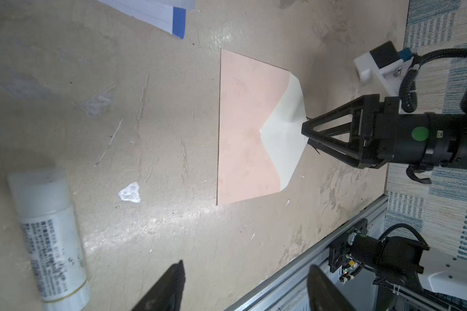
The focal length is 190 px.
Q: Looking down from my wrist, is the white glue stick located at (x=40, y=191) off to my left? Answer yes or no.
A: Yes.
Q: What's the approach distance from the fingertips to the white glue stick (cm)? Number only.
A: 4
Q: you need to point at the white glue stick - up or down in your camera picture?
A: up
